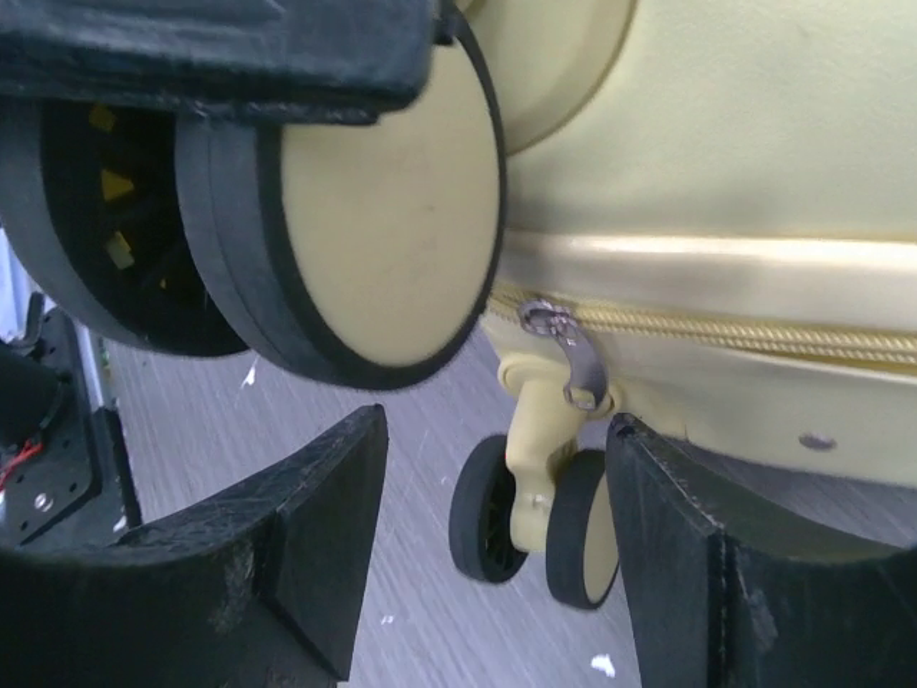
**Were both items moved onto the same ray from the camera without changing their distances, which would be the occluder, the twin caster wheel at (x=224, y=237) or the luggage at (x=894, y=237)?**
the twin caster wheel

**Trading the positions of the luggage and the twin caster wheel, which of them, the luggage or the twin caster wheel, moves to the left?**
the luggage

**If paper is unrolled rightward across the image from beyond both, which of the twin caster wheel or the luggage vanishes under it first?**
the twin caster wheel

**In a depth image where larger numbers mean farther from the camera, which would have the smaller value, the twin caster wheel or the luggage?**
the twin caster wheel

